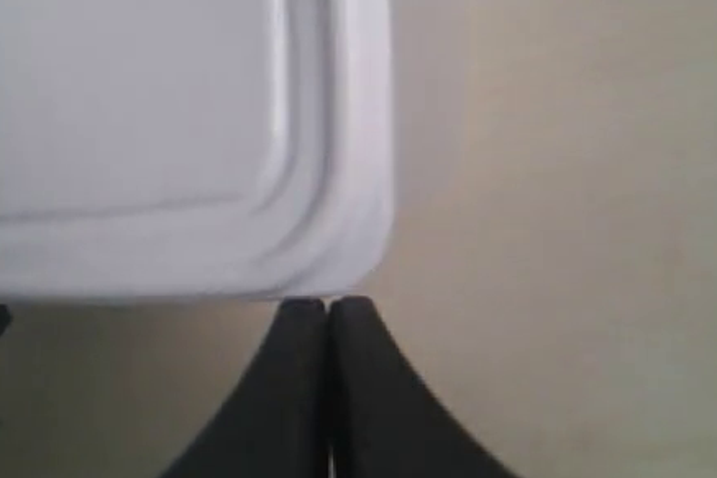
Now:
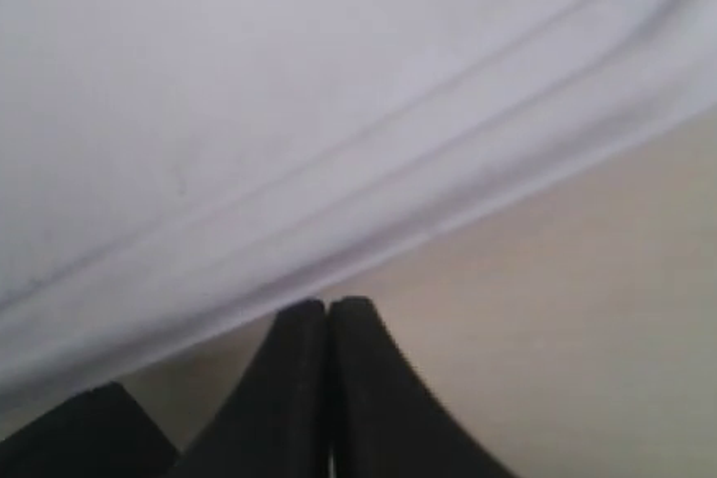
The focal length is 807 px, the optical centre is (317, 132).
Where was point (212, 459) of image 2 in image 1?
on the gripper
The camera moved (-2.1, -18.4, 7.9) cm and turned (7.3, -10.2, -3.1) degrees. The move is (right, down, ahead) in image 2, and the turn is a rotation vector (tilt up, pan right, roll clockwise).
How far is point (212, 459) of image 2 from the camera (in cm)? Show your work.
In image 1: it moves with the camera, so can't triangulate
Depth ≈ 7.6 cm
